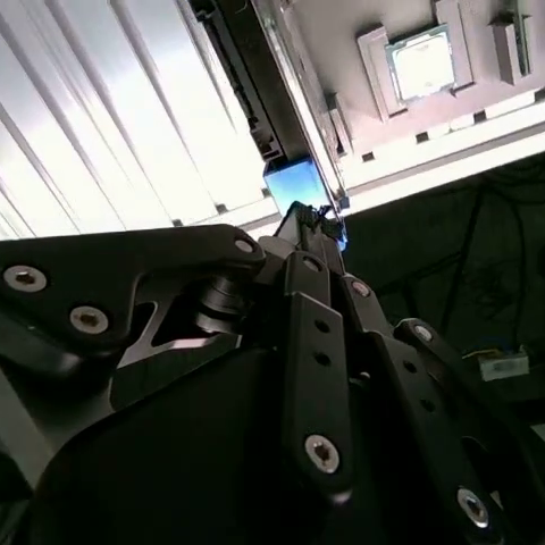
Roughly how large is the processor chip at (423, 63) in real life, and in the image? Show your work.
True size ≈ 3.6 cm
Edges: (392, 72), (451, 56)
Size in pixels = √((451 - 392)² + (72 - 56)²) = 61 px
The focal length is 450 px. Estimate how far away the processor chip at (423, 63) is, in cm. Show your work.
Depth = focal length · true size / size in pixels = 450 · 3.6 / 61 = 26.6 cm
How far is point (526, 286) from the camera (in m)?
1.31
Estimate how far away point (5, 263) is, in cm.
7.2
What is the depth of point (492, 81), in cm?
28.3
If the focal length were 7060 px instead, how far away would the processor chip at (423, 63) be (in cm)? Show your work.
Depth = focal length · true size / size in pixels = 7060 · 3.6 / 61 = 416.7 cm
